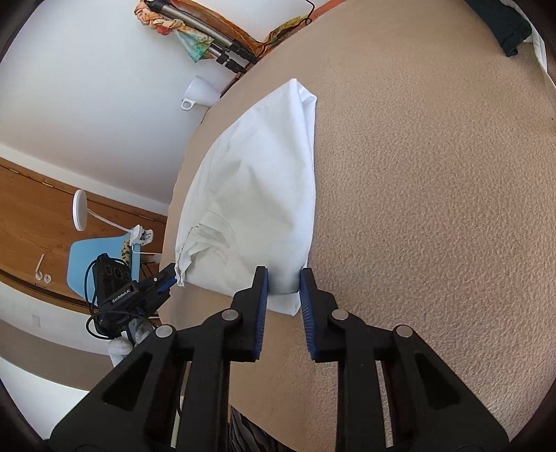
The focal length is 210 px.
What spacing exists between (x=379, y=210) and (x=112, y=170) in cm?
152.1

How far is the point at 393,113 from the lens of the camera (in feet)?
0.380

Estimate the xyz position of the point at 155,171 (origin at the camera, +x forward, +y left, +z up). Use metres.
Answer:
(1.073, 0.720, 0.275)

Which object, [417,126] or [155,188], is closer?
[417,126]

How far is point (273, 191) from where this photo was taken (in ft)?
0.453

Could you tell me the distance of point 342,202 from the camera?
130 millimetres

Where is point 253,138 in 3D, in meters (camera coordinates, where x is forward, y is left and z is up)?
(0.167, 0.021, 0.066)

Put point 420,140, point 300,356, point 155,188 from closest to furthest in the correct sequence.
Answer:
point 420,140
point 300,356
point 155,188

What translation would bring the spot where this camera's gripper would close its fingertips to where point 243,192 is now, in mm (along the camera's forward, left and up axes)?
(26, 27, 56)

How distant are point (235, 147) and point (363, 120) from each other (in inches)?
4.24

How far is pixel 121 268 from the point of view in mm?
299

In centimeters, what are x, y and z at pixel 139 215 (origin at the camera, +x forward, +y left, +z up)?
(143.3, 110.7, 3.1)

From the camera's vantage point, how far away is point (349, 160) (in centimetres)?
13.4

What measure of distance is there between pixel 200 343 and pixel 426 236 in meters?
0.108

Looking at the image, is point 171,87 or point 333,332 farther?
point 171,87

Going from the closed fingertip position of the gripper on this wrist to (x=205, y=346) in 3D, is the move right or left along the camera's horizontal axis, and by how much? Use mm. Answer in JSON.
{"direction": "left", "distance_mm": 25}

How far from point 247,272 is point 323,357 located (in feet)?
0.282

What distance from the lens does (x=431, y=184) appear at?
9.1cm

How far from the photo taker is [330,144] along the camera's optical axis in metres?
0.150

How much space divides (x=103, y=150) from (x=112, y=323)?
108.6cm

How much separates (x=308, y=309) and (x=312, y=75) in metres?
0.224

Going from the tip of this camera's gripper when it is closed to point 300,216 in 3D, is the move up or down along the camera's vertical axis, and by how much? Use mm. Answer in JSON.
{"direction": "up", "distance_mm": 38}

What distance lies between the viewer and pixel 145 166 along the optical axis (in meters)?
1.016

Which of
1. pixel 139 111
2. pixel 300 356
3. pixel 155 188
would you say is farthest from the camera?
pixel 155 188

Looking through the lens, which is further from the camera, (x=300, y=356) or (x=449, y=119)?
(x=300, y=356)

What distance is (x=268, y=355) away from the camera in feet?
0.458

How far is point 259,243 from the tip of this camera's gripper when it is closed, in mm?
26
